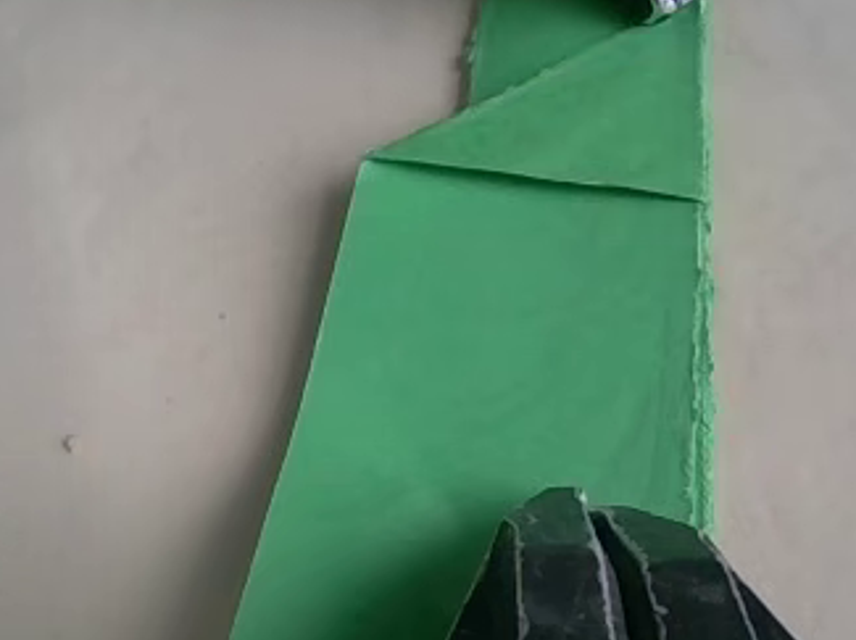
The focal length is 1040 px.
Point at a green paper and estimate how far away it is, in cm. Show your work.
Location: (514, 348)
Opposite edges: (310, 376), (708, 488)
Size in pixels = sqrt((708 - 310)^2 + (488 - 376)^2) = 413 px
Real size: about 4.5 cm
Depth = focal length * real size / size in pixels = 1040 * 4.5 / 413 = 11.3 cm
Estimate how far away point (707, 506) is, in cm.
10.7
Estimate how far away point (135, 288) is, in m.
0.127
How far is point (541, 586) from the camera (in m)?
0.075
